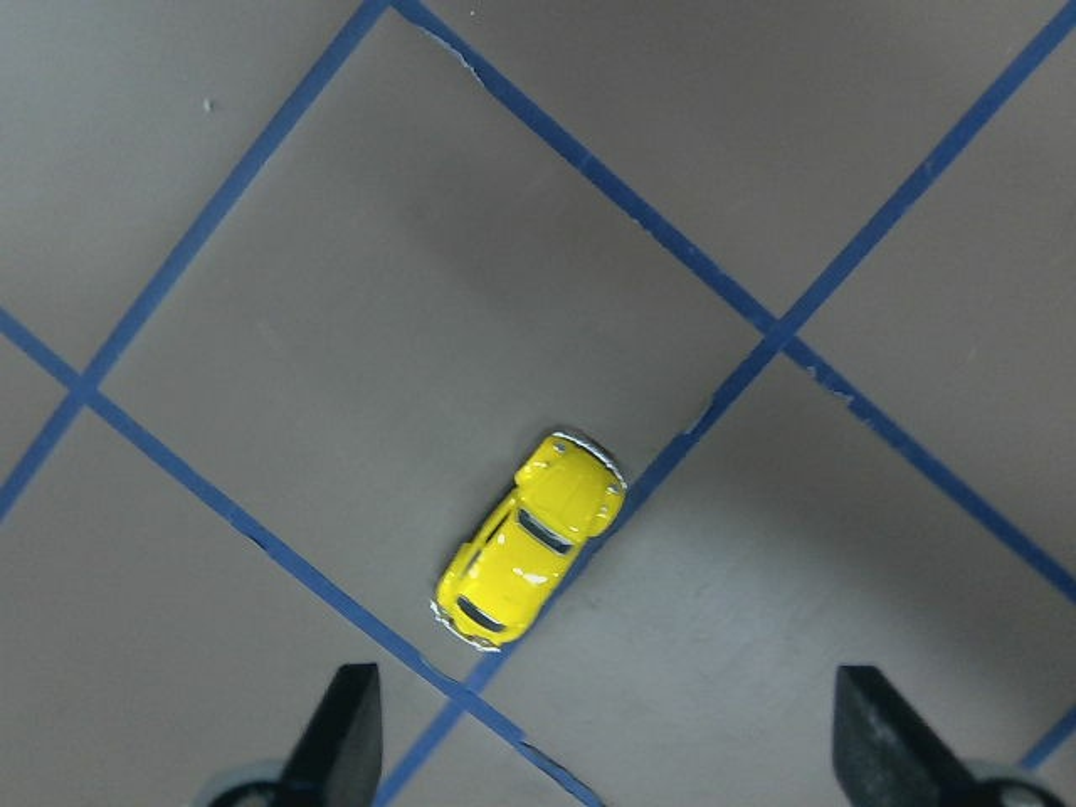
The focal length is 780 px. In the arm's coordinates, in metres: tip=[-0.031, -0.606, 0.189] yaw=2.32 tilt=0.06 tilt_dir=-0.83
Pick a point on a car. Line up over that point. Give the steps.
Car: pixel (569, 488)
Spot straight below the gripper: (597, 485)
Offset right in the image ≈ -0.013 m
Offset up in the image ≈ -0.001 m
Image right, in the arm's axes = (cos(yaw), sin(yaw)) = (cos(2.32), sin(2.32)) = (-0.681, 0.732)
Image up, in the arm's axes = (-sin(yaw), cos(yaw)) = (-0.732, -0.681)
Move = offset right × image right + offset up × image up = -0.013 × (-0.681, 0.732) + (-0.001) × (-0.732, -0.681) = (0.010, -0.009) m
Target = tip + move = (-0.031, -0.606) + (0.010, -0.009) = (-0.021, -0.615) m
Distance to move = √(0.010² + (-0.009)²) = 0.013 m
Lined up to begin with (within 0.02 m)? 0.013 < 0.02, so yes
